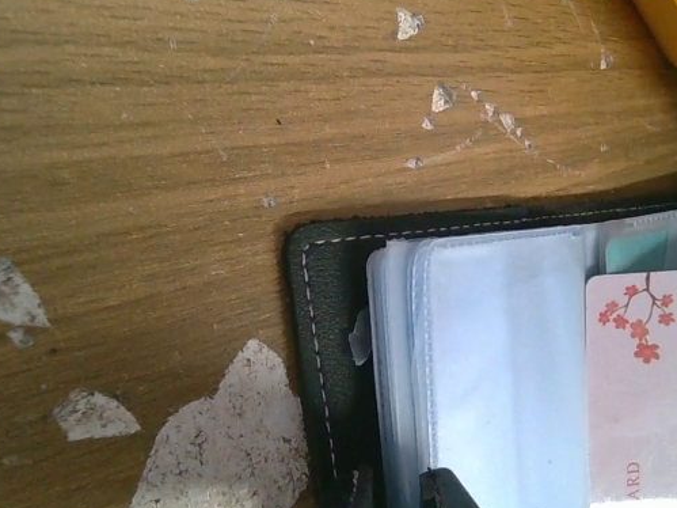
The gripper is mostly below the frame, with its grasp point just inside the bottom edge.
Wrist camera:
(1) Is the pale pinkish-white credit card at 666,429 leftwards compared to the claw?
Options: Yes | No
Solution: No
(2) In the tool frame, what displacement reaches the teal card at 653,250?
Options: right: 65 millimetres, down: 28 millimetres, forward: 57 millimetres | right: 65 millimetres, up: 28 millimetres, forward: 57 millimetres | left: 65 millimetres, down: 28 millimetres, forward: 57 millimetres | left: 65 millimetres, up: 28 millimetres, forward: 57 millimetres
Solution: right: 65 millimetres, up: 28 millimetres, forward: 57 millimetres
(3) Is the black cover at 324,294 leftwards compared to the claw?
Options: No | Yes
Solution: Yes
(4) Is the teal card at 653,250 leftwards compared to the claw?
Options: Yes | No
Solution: No
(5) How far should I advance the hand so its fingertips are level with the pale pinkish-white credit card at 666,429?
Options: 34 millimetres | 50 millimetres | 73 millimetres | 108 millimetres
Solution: 34 millimetres
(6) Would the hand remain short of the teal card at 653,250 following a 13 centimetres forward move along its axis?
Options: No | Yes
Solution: No
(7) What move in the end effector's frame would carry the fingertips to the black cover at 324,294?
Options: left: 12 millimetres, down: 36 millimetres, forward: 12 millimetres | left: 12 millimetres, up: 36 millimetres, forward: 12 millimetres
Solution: left: 12 millimetres, up: 36 millimetres, forward: 12 millimetres
